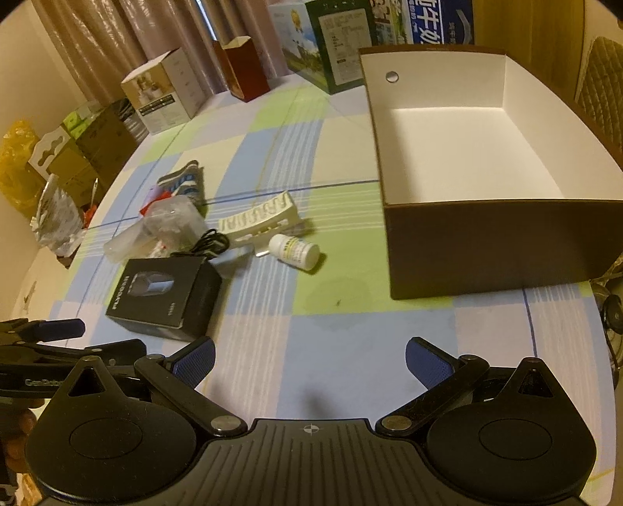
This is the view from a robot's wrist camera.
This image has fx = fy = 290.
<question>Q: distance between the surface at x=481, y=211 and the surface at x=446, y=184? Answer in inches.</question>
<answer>The Euclidean distance from the surface at x=481, y=211 to the surface at x=446, y=184 measures 7.2in.</answer>
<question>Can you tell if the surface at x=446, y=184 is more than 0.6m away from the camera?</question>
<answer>nope</answer>
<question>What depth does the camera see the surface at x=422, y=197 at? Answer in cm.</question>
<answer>The surface at x=422, y=197 is at a depth of 30.2cm.</answer>
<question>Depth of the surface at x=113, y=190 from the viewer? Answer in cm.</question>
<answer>Looking through the camera, the surface at x=113, y=190 is about 53.3cm away.</answer>
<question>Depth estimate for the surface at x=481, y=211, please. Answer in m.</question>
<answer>The camera sees the surface at x=481, y=211 at a depth of 0.145m.</answer>
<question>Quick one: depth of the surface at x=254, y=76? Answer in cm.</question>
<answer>The z-distance from the camera to the surface at x=254, y=76 is 53.3cm.</answer>
